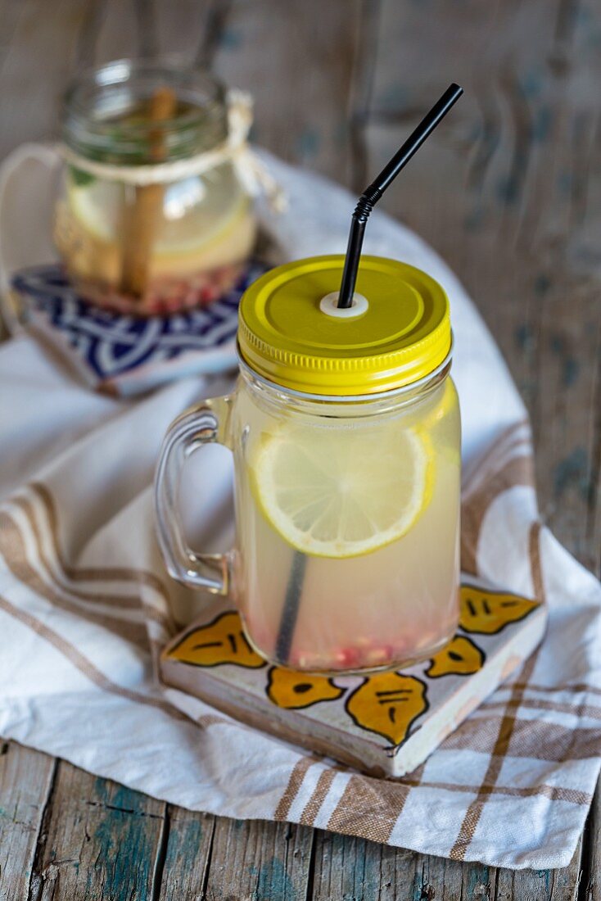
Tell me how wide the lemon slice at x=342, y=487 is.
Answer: 5.7 centimeters
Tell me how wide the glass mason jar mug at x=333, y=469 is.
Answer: 9.8 centimeters
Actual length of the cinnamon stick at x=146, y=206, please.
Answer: 9.4 centimeters
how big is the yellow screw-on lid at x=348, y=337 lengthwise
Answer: 6.6 centimeters
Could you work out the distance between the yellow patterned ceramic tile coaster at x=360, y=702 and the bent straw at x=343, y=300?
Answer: 14.0 centimeters
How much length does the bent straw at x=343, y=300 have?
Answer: 18.7 centimeters
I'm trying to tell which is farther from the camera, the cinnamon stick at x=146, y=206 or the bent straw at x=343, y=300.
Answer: the cinnamon stick
